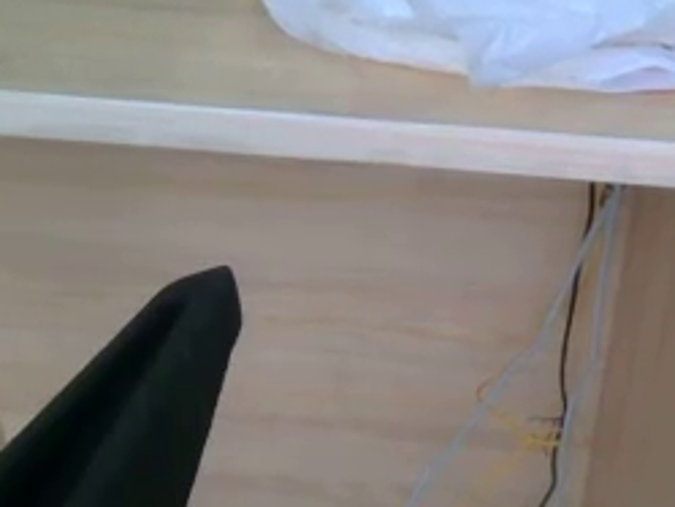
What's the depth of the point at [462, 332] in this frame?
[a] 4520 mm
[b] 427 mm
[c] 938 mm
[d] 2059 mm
[c]
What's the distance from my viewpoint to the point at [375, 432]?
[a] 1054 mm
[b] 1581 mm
[a]
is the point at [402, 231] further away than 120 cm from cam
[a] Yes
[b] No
[b]
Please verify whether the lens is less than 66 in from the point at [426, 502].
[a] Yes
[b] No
[a]
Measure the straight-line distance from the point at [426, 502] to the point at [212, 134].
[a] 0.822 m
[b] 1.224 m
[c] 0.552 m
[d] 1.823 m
[a]
